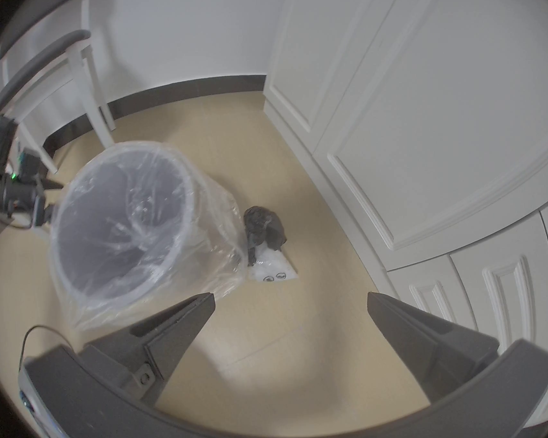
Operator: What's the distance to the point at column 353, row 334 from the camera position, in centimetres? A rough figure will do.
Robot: ~37 cm.
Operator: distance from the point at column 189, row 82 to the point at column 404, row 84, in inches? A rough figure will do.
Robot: ~33 in.
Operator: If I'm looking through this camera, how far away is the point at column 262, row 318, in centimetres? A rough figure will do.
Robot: ~36 cm.
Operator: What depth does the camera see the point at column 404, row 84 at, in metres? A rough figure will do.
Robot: ~0.18 m.
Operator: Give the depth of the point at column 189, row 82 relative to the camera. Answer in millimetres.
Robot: ~587 mm.
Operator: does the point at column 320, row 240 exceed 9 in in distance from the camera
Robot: Yes.
